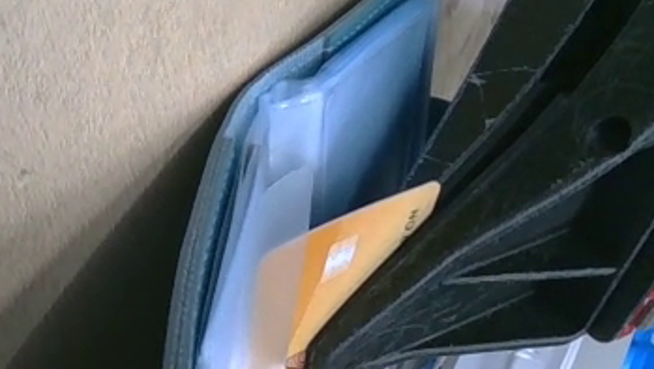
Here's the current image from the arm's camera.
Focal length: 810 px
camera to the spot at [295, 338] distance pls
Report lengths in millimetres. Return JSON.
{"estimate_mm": 174}
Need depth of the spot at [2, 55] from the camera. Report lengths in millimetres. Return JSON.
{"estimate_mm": 96}
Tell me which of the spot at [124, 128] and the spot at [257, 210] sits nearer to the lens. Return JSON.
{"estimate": "spot at [124, 128]"}
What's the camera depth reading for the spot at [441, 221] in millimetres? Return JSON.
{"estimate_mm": 180}
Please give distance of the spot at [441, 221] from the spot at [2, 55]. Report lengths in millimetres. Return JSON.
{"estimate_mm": 108}
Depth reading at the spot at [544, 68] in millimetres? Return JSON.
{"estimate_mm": 187}
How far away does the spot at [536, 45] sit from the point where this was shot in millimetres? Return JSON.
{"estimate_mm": 189}
